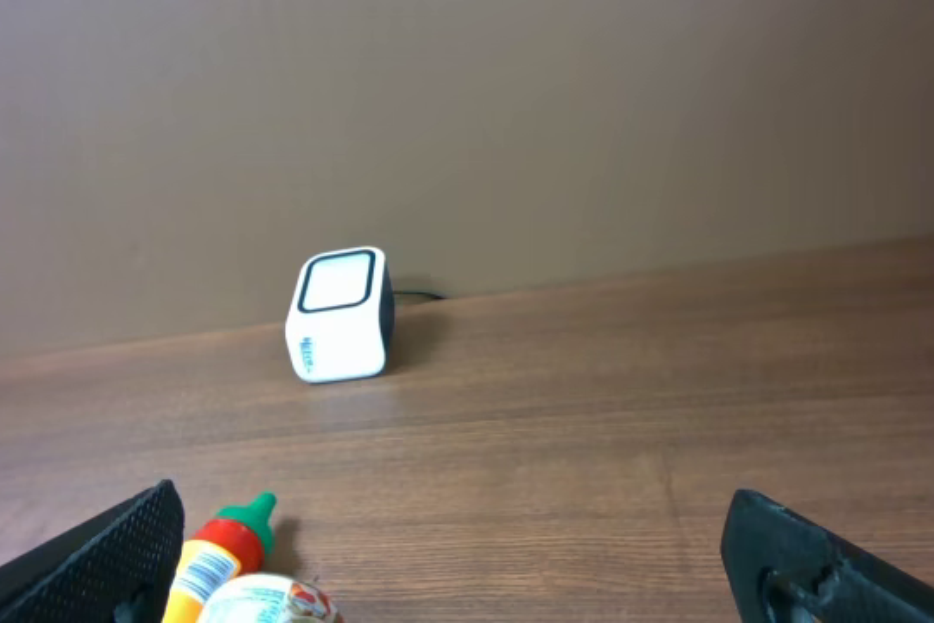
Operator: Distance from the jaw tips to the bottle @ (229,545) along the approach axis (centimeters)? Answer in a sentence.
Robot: Along the gripper's pointing direction, the bottle @ (229,545) lies ahead of the fingertips by 15.4 cm.
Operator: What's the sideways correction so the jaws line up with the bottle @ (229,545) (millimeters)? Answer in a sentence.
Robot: The lateral shift required before the jaws line up with the bottle @ (229,545) is 125 mm to the left.
